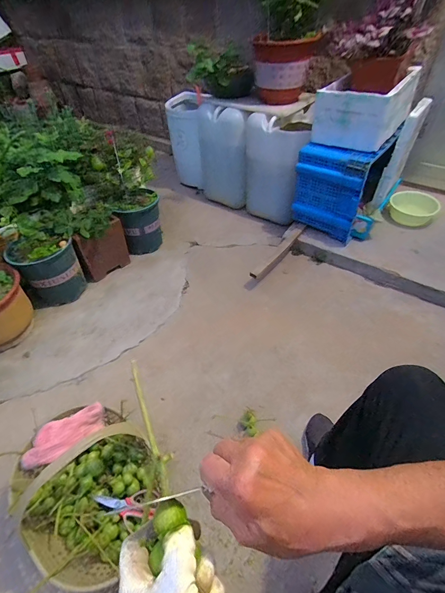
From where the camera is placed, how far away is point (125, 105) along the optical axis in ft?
7.981

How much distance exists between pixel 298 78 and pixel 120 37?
4.867 ft

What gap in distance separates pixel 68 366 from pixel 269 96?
1485mm

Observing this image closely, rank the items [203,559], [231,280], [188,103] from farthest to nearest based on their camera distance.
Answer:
1. [188,103]
2. [231,280]
3. [203,559]

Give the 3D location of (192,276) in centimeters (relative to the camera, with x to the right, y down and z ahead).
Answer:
(-13.8, -9.2, 138.4)

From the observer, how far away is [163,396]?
3.238ft

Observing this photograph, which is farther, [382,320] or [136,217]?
[136,217]

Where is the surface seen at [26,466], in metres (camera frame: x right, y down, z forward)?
(-0.467, 0.406, 0.731)

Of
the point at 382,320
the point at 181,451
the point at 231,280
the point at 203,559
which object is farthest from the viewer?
the point at 231,280

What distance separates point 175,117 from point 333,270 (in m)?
1.148

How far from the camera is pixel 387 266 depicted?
1.231m

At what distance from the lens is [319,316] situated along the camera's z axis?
1.197 m

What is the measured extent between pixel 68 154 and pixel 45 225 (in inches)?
11.11

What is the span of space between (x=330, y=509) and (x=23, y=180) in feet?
4.426

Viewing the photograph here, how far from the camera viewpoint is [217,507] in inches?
10.77

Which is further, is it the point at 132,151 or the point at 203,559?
the point at 132,151

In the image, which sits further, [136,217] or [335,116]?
[136,217]

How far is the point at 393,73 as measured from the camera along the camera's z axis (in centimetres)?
120.3

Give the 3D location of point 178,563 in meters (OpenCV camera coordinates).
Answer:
(-0.033, 0.201, 0.230)

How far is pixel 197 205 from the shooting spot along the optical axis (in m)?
1.813

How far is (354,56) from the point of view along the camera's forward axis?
1189mm

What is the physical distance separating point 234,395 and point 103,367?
46.9 cm

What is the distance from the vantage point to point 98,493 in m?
0.746
